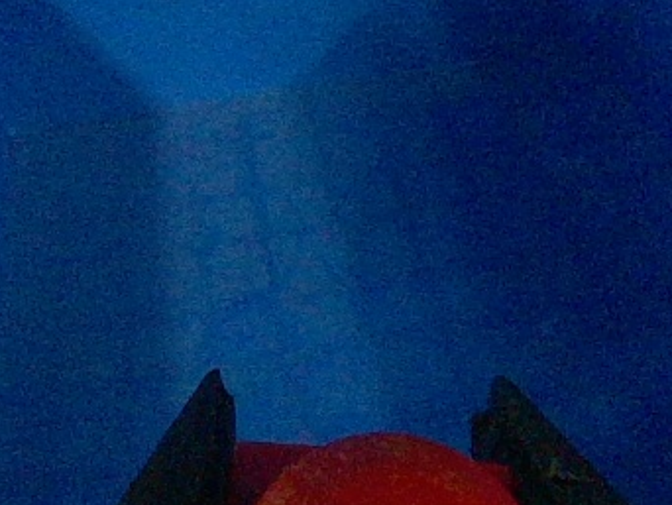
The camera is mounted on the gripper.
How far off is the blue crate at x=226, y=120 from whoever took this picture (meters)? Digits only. 0.39
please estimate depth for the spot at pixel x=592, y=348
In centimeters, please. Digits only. 32
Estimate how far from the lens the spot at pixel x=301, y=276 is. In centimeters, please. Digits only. 33
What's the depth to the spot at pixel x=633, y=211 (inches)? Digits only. 14
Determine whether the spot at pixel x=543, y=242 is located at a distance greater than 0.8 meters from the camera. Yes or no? No.
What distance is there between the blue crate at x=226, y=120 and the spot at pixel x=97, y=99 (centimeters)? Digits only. 7
